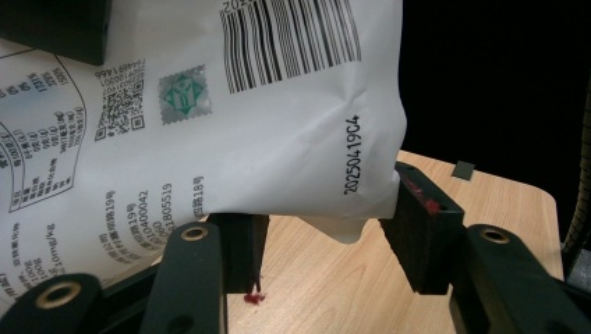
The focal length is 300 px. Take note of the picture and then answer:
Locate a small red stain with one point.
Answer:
(254, 297)

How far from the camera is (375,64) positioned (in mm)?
75

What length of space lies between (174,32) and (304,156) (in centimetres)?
5.4

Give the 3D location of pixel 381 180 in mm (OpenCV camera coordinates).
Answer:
(23, 3, 81)

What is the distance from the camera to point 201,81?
8.7 centimetres

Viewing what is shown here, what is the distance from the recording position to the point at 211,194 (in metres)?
0.082

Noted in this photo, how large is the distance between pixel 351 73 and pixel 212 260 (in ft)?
0.175

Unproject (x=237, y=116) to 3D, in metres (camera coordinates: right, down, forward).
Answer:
(-0.016, -0.014, 0.083)

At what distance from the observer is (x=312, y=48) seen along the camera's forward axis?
76 mm

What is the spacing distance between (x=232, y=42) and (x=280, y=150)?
0.034 metres

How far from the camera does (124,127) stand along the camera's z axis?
9.3cm

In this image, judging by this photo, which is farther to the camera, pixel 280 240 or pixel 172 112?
pixel 280 240

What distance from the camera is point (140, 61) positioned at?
92 millimetres

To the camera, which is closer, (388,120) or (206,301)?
(206,301)

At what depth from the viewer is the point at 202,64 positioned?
0.087 metres

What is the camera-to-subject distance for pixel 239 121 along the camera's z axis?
0.083m

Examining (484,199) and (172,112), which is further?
(484,199)

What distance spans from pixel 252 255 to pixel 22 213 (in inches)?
2.94

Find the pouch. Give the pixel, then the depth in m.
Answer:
[244,139], 0.082 m
